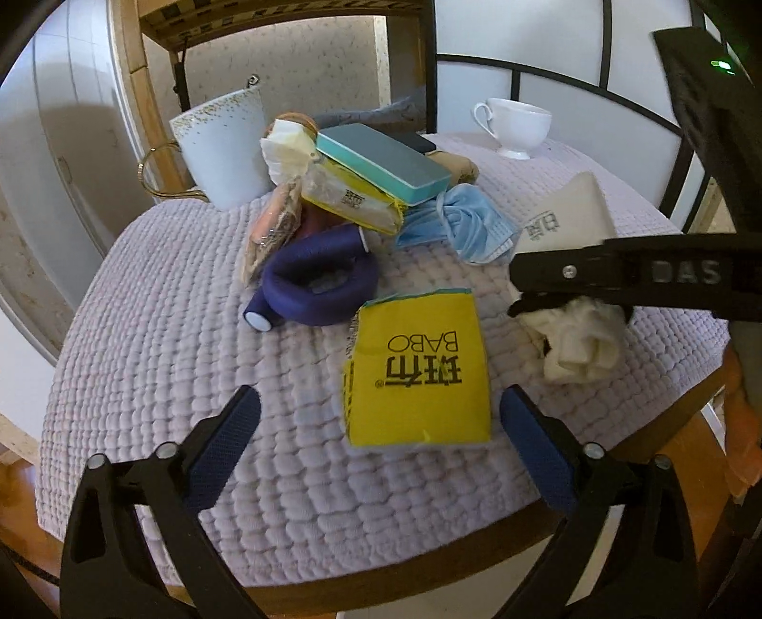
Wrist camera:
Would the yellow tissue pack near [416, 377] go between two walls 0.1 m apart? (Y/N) Y
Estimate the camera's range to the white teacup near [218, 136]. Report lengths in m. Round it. approximately 0.18 m
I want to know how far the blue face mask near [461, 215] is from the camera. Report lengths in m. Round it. approximately 0.15 m
